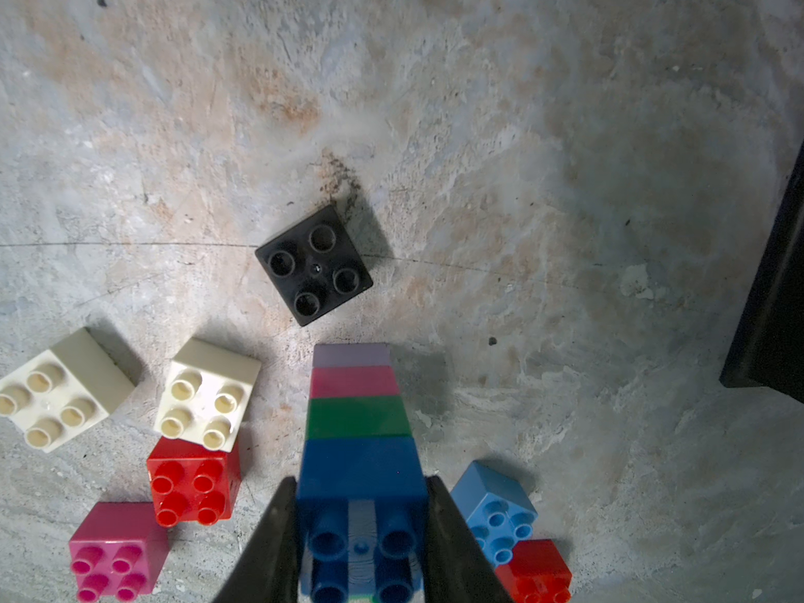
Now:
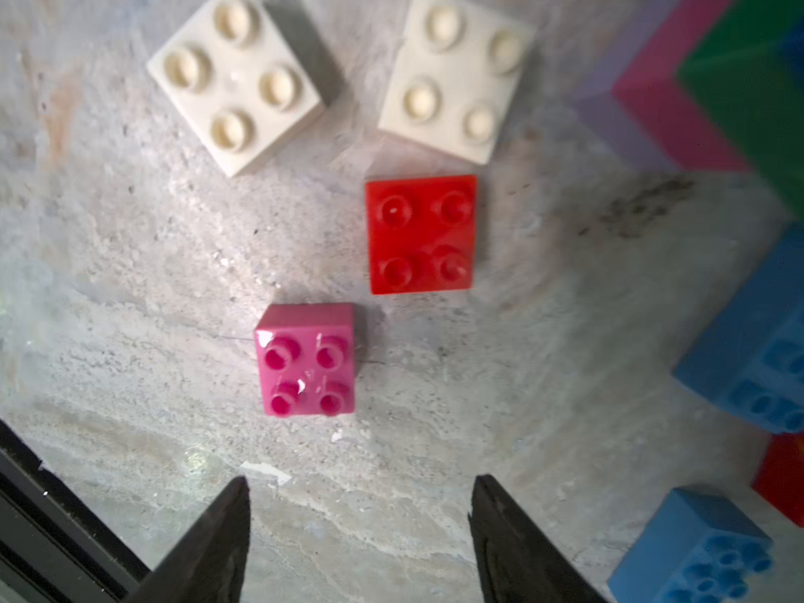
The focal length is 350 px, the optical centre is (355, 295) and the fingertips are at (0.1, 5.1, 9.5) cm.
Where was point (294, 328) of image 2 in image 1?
[100, 540]
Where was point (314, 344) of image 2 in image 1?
[112, 555]
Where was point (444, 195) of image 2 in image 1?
[198, 471]
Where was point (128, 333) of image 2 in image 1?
out of view
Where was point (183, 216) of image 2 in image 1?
[26, 445]
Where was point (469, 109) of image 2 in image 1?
[206, 428]
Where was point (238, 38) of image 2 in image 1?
[47, 387]
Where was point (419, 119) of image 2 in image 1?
[173, 434]
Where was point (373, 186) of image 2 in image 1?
[151, 462]
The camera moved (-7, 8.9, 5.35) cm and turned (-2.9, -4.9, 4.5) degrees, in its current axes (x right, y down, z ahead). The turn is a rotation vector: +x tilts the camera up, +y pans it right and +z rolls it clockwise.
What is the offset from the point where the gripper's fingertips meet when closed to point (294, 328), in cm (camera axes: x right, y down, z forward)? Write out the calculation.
In image 1: (100, 540)
Lens distortion: small, but non-square pixels can throw off triangulation
Depth by eye ~ 11.0 cm
Right of the camera = (x - centre x) * depth / focal length = (294 - 355) * 11.0 / 350 = -1.9 cm
Down from the camera = (y - centre y) * depth / focal length = (328 - 295) * 11.0 / 350 = 1.0 cm
From the fingertips = (right, down, depth) - fingertips = (-1.9, 1.0, 11.0) - (0.1, 5.1, 9.5) = (-2.0, -4.1, 1.5) cm
Between the fingers? no
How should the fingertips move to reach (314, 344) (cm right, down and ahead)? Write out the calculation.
In image 1: (112, 555)
Lens distortion: small, but non-square pixels can throw off triangulation
Depth by eye ~ 11.2 cm
Right of the camera = (x - centre x) * depth / focal length = (314 - 355) * 11.2 / 350 = -1.3 cm
Down from the camera = (y - centre y) * depth / focal length = (344 - 295) * 11.2 / 350 = 1.6 cm
From the fingertips = (right, down, depth) - fingertips = (-1.3, 1.6, 11.2) - (0.1, 5.1, 9.5) = (-1.4, -3.5, 1.7) cm
Between the fingers? no
